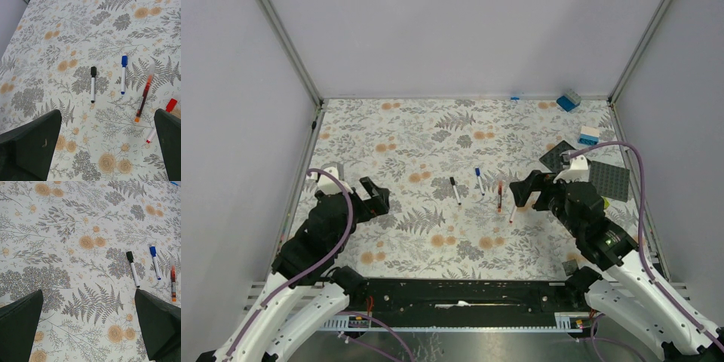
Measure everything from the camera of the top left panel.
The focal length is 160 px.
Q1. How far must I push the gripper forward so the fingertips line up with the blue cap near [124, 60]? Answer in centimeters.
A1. 25.0 centimeters

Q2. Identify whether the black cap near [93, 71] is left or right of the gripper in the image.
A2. left

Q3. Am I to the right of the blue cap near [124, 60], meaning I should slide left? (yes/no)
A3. no

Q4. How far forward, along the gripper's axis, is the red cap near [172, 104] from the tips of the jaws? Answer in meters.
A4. 0.113 meters

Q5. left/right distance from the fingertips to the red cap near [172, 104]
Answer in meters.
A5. right 0.132 meters

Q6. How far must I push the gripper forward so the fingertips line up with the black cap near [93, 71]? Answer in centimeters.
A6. 25.3 centimeters

